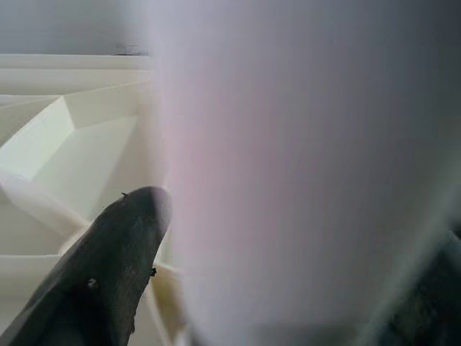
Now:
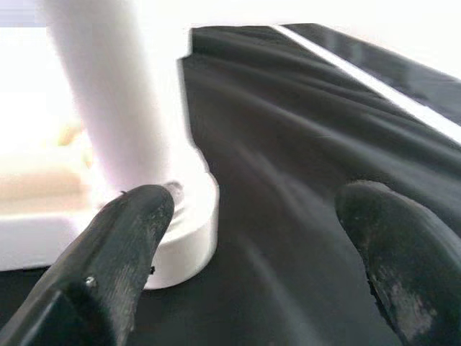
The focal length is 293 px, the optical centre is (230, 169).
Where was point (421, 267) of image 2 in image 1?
on the gripper
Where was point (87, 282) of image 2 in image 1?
on the gripper
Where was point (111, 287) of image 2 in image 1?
on the gripper
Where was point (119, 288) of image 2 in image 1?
on the gripper
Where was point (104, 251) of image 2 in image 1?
on the gripper
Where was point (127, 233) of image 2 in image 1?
on the gripper
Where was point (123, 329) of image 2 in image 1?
on the gripper
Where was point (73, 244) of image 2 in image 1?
on the gripper
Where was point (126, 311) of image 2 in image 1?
on the gripper
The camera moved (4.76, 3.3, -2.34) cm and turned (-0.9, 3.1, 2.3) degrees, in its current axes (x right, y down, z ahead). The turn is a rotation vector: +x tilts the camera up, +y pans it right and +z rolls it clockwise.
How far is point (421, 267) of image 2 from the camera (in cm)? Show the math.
Match in image 1: it moves with the camera, so can't triangulate
Estimated depth: about 6.2 cm
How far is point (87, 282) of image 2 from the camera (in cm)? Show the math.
Match in image 1: it moves with the camera, so can't triangulate
Estimated depth: about 5.7 cm
